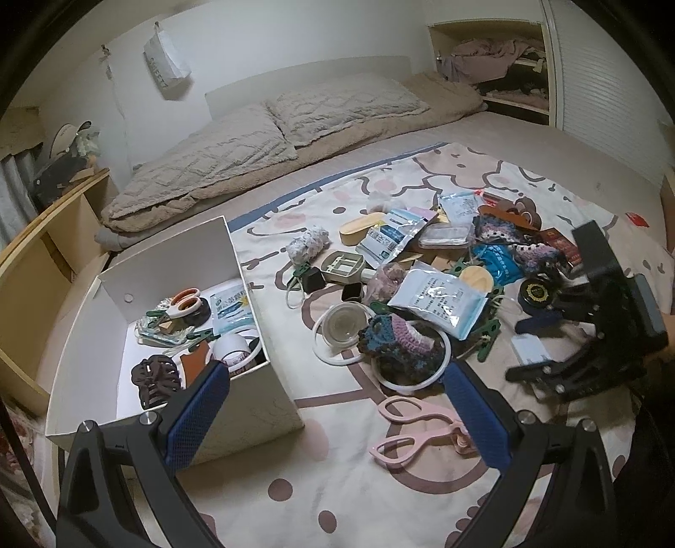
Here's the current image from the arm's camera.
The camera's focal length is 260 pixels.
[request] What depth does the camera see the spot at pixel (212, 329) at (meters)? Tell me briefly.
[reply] Along the camera's viewing axis, the spot at pixel (212, 329) is 0.331 meters out.
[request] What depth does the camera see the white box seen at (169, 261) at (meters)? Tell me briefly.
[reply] Along the camera's viewing axis, the white box seen at (169, 261) is 0.362 meters out.
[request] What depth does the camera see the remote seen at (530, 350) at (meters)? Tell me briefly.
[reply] Along the camera's viewing axis, the remote seen at (530, 350) is 0.210 meters out.
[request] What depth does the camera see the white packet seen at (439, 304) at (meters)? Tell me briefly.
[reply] Along the camera's viewing axis, the white packet seen at (439, 304) is 0.254 meters out.
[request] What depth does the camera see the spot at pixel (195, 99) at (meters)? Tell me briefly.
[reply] Along the camera's viewing axis, the spot at pixel (195, 99) is 0.797 meters out.
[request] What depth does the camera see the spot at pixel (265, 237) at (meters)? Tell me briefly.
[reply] Along the camera's viewing axis, the spot at pixel (265, 237) is 0.486 meters out.
